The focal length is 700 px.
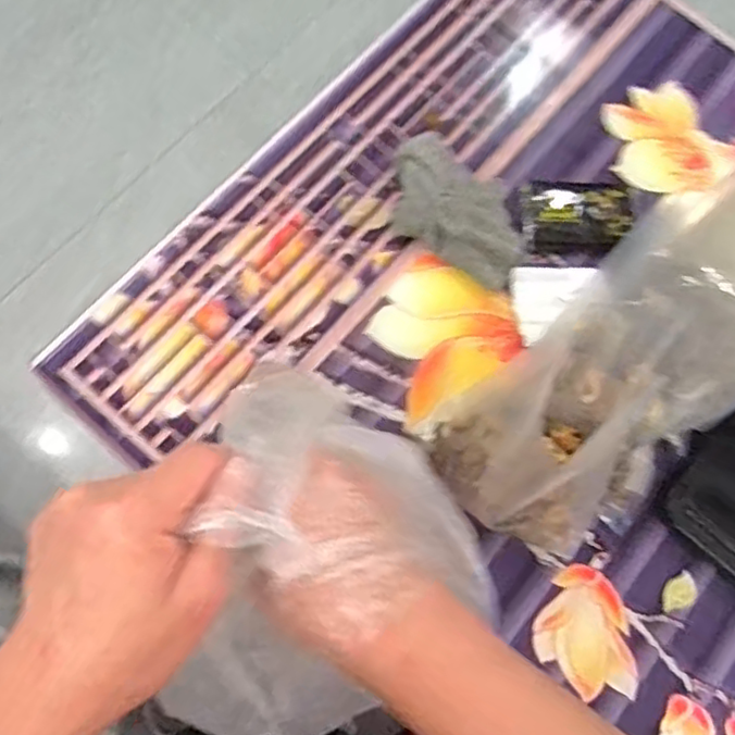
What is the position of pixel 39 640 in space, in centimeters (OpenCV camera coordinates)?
(-12.5, 10.4, 26.6)

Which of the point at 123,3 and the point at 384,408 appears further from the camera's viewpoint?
the point at 123,3

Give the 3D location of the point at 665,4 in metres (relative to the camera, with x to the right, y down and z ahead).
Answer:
(0.341, -0.415, 0.801)

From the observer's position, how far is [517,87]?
0.77 meters

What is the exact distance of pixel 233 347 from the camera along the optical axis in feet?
2.19

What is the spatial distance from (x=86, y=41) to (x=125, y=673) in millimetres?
1581

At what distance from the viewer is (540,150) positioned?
747mm

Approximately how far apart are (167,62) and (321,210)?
1.00 metres

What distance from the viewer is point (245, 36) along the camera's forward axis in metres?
1.51

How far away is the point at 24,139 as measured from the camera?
146.0cm

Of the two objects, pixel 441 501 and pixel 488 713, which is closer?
pixel 488 713

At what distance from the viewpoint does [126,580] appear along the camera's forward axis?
0.26 meters

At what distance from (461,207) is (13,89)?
1.24 meters

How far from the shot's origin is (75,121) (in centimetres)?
147.4

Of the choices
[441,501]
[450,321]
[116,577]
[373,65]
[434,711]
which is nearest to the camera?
[116,577]

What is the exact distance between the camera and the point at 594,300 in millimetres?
552

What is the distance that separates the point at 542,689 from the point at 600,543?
1.190ft

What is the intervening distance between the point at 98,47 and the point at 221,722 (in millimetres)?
1556

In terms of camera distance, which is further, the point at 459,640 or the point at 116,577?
the point at 459,640

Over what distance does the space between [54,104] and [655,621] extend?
1482 mm

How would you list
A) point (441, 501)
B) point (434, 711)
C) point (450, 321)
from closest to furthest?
point (434, 711) → point (441, 501) → point (450, 321)

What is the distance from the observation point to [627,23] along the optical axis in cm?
79.5

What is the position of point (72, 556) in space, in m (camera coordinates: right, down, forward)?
(-0.111, 0.071, 0.263)
